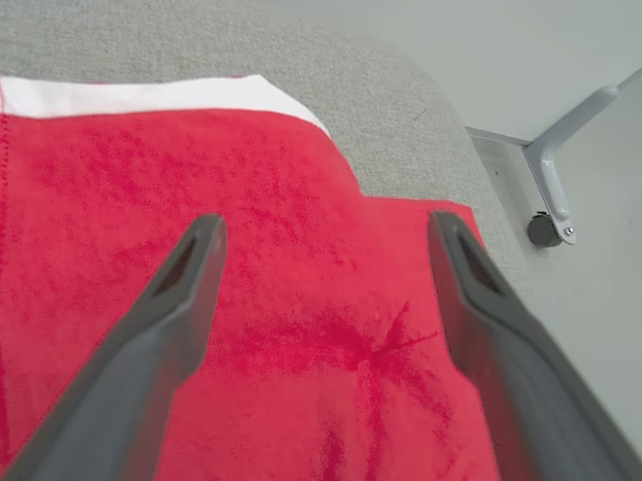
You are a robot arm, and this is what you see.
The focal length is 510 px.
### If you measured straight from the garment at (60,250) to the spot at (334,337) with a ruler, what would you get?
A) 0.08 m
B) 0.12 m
A

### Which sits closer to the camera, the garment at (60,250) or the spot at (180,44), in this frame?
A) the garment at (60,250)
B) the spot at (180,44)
A

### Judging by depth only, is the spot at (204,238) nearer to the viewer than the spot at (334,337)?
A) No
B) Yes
B

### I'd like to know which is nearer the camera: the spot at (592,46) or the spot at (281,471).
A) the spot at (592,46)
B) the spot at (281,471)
B

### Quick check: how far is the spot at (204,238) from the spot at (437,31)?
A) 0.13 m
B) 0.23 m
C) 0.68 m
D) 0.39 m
C

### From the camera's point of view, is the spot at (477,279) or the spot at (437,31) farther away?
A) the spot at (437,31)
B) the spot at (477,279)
A

